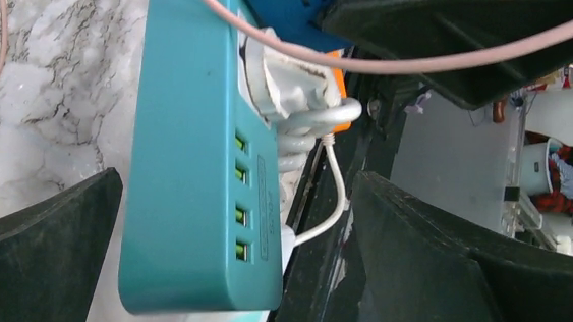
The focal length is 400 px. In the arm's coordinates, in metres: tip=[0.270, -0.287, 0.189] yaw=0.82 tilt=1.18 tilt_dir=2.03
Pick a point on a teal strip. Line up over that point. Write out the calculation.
Teal strip: at (191, 138)
Going straight down, the gripper lands at: (237, 181)
Offset right in the image ≈ -0.034 m
Offset up in the image ≈ 0.010 m
Image right, in the arm's axes = (cos(yaw), sin(yaw)) = (cos(0.82), sin(0.82)) = (0.682, 0.731)
Image up, in the arm's axes = (-sin(yaw), cos(yaw)) = (-0.731, 0.682)
Move = offset right × image right + offset up × image up = -0.034 × (0.682, 0.731) + 0.010 × (-0.731, 0.682) = (-0.030, -0.018) m
New position = tip + move = (0.270, -0.287) + (-0.030, -0.018) = (0.240, -0.305) m
Distance to move = √((-0.030)² + (-0.018)²) = 0.035 m
Lined up already (within 0.02 m)? 0.035 ≥ 0.02, so no
